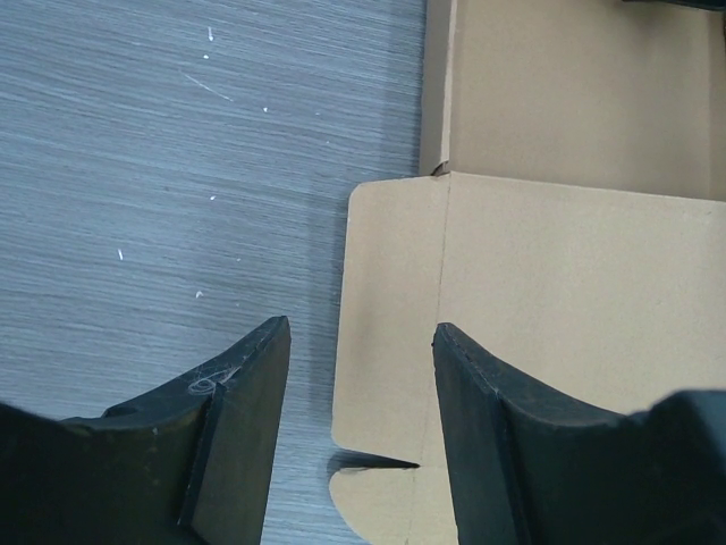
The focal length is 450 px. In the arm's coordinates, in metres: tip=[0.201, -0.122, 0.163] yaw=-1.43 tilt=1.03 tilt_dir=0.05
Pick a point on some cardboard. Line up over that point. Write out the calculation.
Cardboard: at (593, 288)
Going straight down, the gripper lands at: (324, 330)
Error right in the picture ~ 0.163 m
Error up in the picture ~ 0.025 m
Picture right, in the arm's axes = (cos(yaw), sin(yaw)) = (cos(-1.43), sin(-1.43)) = (0.140, -0.990)
Picture up, in the arm's axes = (-sin(yaw), cos(yaw)) = (0.990, 0.140)
Move = error right * picture right + error up * picture up = 0.163 * (0.140, -0.990) + 0.025 * (0.990, 0.140) = (0.048, -0.158) m
New position = tip + move = (0.201, -0.122) + (0.048, -0.158) = (0.249, -0.280) m
Length of the move = sqrt(0.048**2 + (-0.158)**2) = 0.165 m
Lined up before moving (within 0.02 m)? 0.165 >= 0.02, so no
